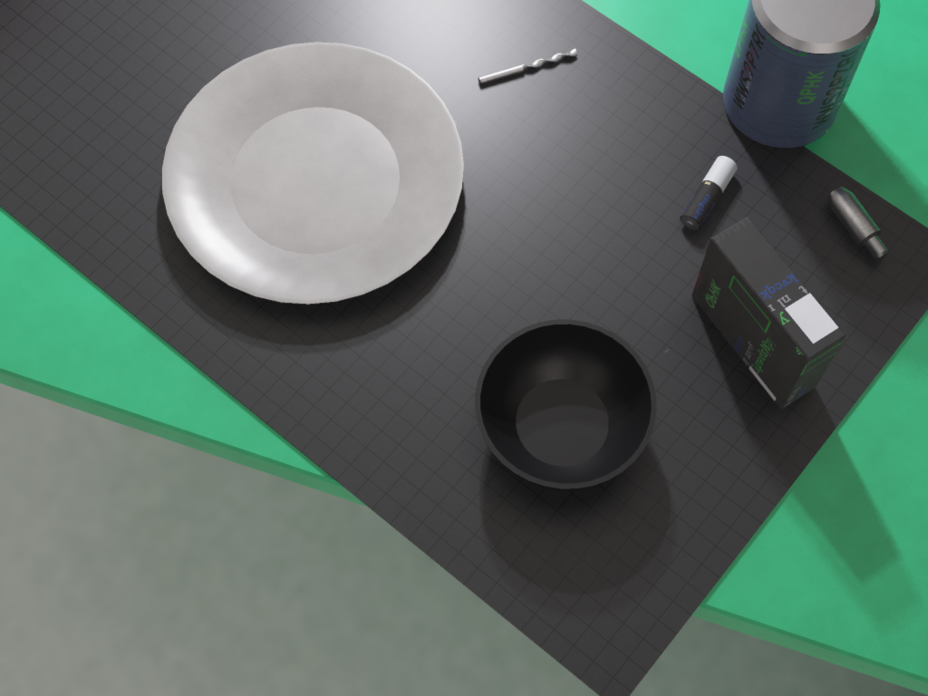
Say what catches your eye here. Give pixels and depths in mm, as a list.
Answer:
- can [796,67]: 814 mm

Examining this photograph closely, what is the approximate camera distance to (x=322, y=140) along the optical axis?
896mm

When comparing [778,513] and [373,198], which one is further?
[373,198]

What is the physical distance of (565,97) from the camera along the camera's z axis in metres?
0.91

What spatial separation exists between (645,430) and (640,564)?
7.5 centimetres

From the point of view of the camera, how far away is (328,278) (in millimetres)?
848

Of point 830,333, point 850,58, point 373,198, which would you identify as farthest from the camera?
point 373,198

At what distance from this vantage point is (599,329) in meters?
0.81

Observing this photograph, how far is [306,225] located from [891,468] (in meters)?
0.38

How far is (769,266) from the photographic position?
779 mm

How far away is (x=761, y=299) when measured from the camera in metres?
0.77

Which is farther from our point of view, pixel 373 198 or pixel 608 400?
pixel 373 198

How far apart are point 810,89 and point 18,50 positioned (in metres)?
0.51

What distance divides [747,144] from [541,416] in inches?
9.08

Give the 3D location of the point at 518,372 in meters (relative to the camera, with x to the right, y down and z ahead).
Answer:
(0.032, 0.015, 0.823)

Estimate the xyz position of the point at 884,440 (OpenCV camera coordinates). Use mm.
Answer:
(245, 54, 820)

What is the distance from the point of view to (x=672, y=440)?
32.24 inches

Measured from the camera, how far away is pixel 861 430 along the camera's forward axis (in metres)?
0.82
